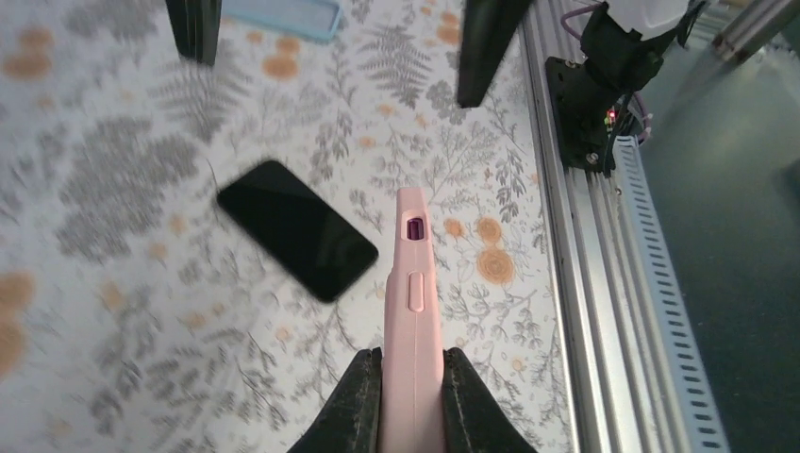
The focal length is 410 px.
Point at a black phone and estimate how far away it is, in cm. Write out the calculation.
Location: (321, 249)
Endpoints: (241, 176), (355, 280)
Size in the image = sqrt((355 - 241)**2 + (280 - 176)**2) = 154 px
Physical size ~ 14.4 cm
Distance = focal length * physical size / size in the image = 410 * 14.4 / 154 = 38.3 cm
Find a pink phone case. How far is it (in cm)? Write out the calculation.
Location: (412, 335)
Endpoints: (385, 320), (439, 320)
Size in the image = 439 - 385 = 54 px
Physical size ~ 1.2 cm
Distance = focal length * physical size / size in the image = 410 * 1.2 / 54 = 9.1 cm
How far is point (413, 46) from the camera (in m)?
0.55
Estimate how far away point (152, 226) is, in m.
0.34
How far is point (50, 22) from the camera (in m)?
0.42
